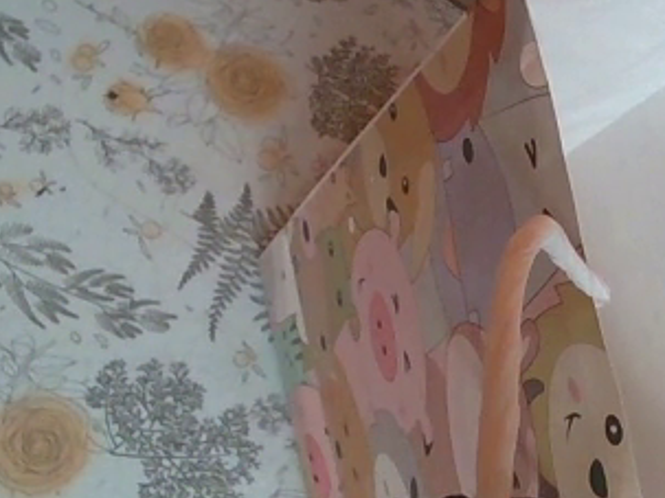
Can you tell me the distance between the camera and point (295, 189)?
0.435m

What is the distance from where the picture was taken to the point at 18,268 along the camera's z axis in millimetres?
394

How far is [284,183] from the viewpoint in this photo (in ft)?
1.427

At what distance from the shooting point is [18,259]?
39.5 cm

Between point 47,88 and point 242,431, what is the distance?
18.1cm

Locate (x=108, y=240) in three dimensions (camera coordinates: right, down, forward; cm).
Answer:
(-9.9, -0.4, 40.7)

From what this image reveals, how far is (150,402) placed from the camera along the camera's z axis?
392mm

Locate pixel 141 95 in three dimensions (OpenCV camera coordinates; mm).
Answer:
(-90, -74, 429)

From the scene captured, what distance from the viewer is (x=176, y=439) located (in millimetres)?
391

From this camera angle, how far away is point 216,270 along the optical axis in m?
0.415

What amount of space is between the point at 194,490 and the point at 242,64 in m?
0.208

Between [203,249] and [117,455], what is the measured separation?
99 mm

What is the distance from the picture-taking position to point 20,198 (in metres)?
0.402

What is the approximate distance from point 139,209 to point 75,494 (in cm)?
12.7

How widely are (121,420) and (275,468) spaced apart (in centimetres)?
7.0

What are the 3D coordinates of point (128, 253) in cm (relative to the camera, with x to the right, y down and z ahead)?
(-9.1, 0.2, 40.7)

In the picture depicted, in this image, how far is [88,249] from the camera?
0.404m
